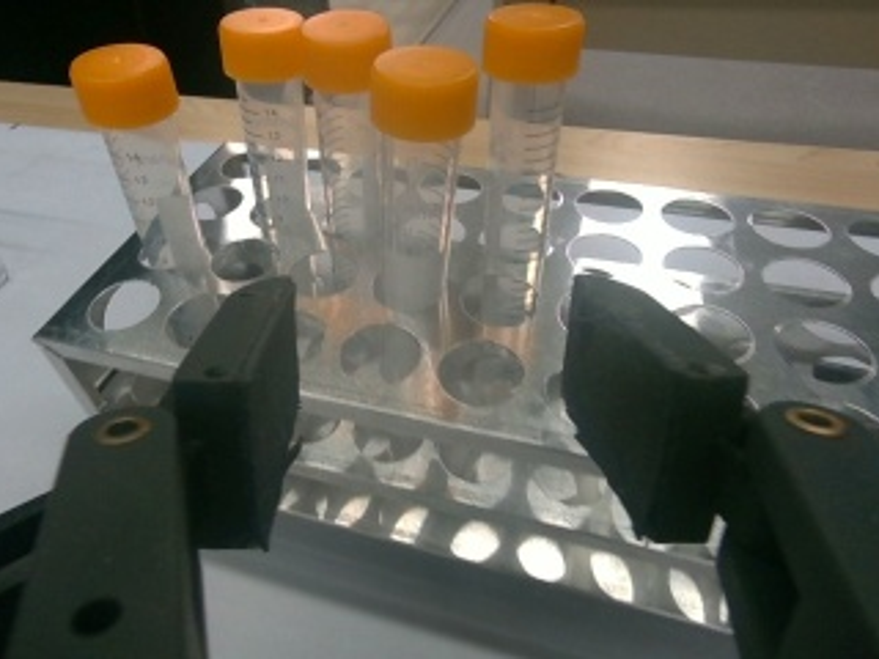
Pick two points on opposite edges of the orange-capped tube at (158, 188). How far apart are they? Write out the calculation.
Real span ≈ 5.8 cm
Edges: (111, 46), (188, 278)
Span in pixels = √((188 - 111)² + (278 - 46)²) = 244 px
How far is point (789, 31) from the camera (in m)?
1.167
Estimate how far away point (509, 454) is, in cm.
12.1
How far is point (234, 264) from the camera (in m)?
0.162
